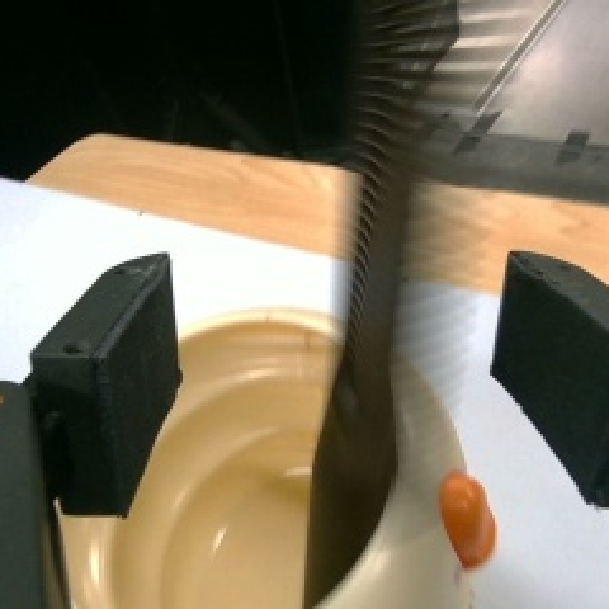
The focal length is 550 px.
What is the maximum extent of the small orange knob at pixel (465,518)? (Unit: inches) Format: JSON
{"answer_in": 0.8}
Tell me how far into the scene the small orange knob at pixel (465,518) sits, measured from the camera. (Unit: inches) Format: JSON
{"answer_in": 4.3}
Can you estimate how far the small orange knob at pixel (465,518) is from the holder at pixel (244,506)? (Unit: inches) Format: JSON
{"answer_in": 4.3}
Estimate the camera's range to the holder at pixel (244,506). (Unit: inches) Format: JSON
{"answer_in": 7.9}
